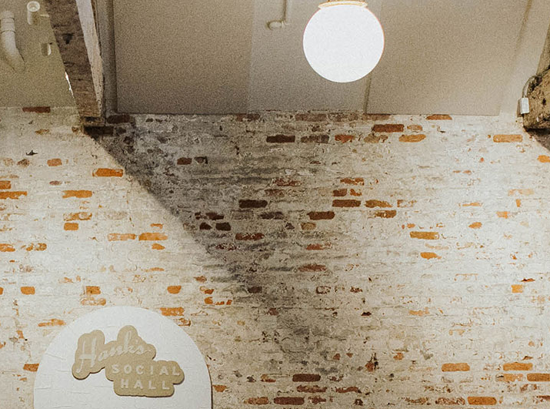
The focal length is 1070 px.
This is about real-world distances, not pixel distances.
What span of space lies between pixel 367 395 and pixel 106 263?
2023 mm

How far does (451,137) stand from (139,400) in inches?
112

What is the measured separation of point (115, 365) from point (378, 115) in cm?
254

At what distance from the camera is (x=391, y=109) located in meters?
7.66

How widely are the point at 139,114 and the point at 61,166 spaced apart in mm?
662

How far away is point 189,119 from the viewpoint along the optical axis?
7589 mm

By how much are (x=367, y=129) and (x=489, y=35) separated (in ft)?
3.41

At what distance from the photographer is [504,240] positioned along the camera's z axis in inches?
299

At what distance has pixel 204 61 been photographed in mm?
7198

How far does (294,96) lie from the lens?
296 inches

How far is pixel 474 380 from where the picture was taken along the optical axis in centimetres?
744

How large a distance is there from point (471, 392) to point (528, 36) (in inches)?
94.8

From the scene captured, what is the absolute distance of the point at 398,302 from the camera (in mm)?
7462

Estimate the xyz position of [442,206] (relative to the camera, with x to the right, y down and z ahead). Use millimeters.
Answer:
(1163, 22, 7591)

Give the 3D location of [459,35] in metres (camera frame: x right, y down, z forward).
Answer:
(1.19, -1.08, 7.18)

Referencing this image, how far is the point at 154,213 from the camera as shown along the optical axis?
24.5ft

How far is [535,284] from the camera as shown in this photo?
7561mm

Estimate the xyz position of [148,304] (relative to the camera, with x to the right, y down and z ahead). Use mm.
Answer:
(-878, 690, 7351)
